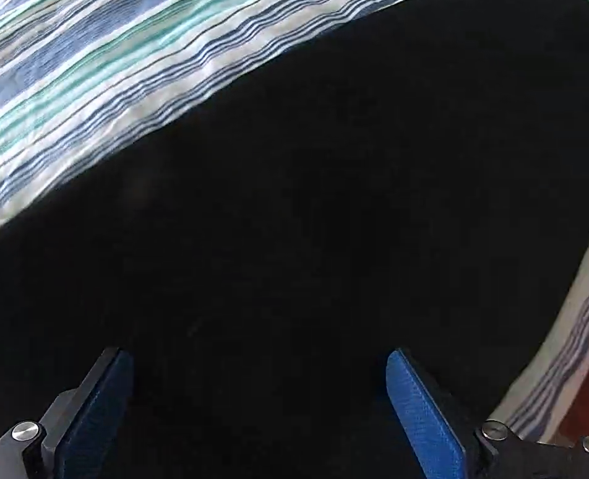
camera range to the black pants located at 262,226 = 142 mm
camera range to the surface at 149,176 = 152 mm
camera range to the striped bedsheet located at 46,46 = 229 mm
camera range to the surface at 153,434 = 106 mm
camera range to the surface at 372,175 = 151 mm
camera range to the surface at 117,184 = 149 mm
